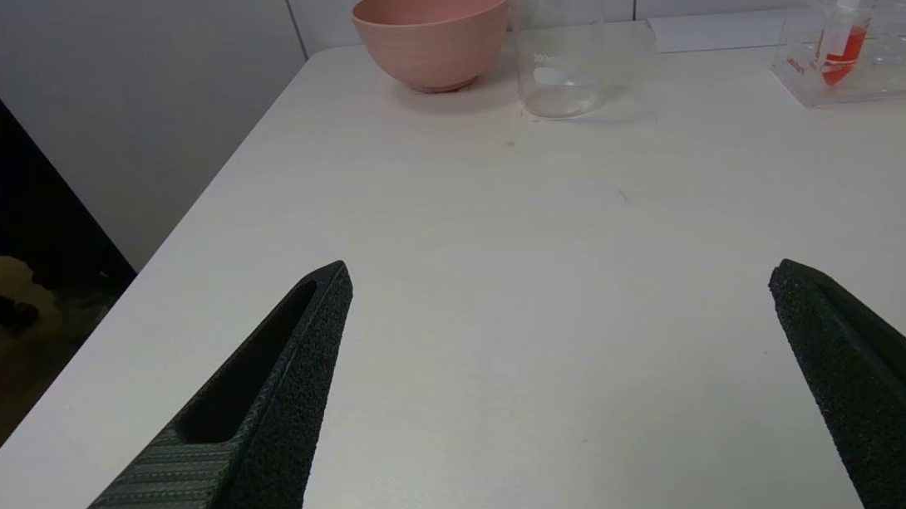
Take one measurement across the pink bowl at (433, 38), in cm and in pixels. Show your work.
Real size ~ 12.3 cm
Edges: (365, 45), (501, 45)
Size in the image = 501 - 365 = 136 px
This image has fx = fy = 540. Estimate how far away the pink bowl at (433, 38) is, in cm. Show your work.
Depth = focal length * real size / size in the image = 540 * 12.3 / 136 = 48.8 cm
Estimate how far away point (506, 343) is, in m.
0.282
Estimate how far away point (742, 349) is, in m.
0.265
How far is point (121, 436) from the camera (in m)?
0.262
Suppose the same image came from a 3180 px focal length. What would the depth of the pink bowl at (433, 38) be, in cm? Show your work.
Depth = focal length * real size / size in the image = 3180 * 12.3 / 136 = 287.6 cm
